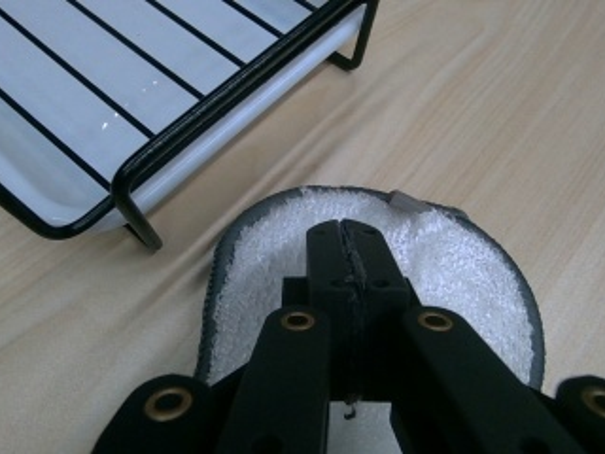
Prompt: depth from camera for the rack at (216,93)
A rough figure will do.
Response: about 10 cm

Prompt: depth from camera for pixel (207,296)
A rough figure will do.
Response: about 11 cm

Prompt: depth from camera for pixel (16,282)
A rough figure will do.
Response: about 12 cm

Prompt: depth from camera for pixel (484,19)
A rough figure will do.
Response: about 19 cm

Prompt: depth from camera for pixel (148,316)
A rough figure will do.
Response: about 12 cm

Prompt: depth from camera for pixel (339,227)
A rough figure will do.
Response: about 11 cm

